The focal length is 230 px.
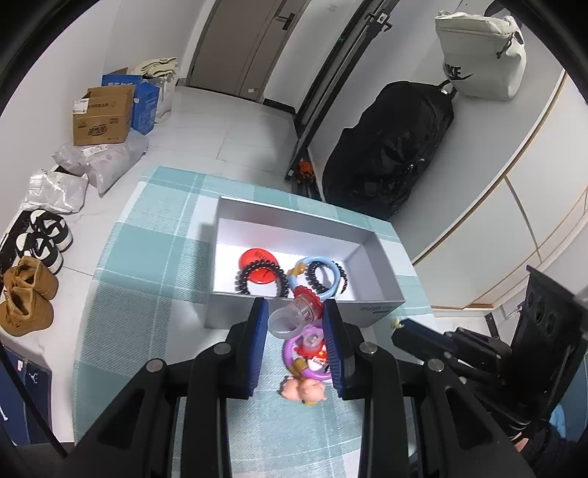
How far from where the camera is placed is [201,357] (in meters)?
0.070

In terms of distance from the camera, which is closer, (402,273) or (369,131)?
(402,273)

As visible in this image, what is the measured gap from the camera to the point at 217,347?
0.249 ft

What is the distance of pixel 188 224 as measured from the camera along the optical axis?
9.00 inches

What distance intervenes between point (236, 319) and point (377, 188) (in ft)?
1.565

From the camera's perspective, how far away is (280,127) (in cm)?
169.6

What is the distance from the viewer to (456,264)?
559 mm

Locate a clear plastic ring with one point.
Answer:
(294,317)

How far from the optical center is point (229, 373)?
2.64 inches

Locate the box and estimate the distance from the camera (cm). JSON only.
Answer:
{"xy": [235, 313], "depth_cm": 15.4}

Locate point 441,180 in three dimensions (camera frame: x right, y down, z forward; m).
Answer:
(0.361, -0.172, 0.446)

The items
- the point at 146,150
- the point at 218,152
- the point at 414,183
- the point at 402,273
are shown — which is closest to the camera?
the point at 402,273

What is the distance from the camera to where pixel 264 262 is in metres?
0.222

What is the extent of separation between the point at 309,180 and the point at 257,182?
0.266 metres

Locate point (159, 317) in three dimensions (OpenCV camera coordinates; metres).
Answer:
(-0.109, 0.054, 0.157)

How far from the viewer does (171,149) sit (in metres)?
0.960

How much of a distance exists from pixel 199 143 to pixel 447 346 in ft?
4.360

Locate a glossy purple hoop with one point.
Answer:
(307, 362)

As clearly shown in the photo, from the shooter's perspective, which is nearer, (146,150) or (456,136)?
(456,136)

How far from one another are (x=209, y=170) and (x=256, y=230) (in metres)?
0.901
